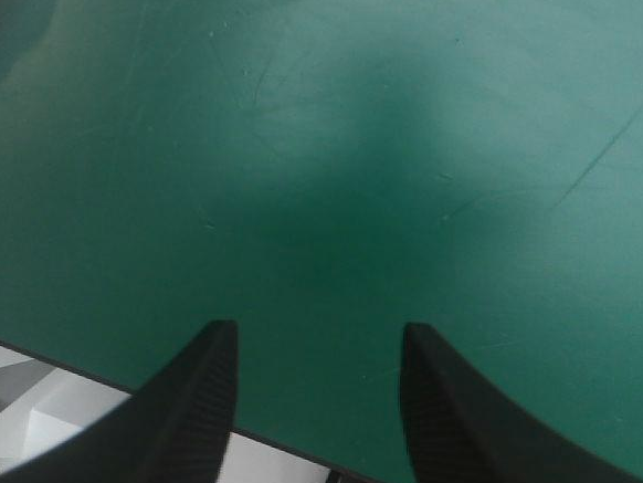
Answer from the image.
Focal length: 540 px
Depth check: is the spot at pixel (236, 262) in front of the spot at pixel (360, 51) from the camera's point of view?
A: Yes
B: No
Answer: B
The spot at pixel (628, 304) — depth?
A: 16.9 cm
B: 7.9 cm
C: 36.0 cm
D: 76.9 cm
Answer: A
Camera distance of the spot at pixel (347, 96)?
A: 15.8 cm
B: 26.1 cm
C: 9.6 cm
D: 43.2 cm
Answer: A
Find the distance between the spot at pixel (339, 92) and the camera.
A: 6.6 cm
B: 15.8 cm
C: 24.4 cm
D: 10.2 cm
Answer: B
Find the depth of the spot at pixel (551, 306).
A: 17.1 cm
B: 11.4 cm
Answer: A
